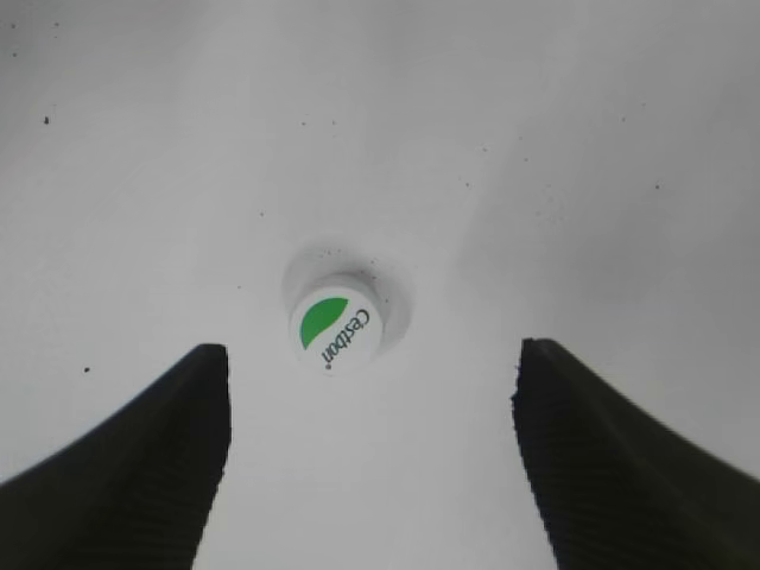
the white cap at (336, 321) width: 2.9 cm
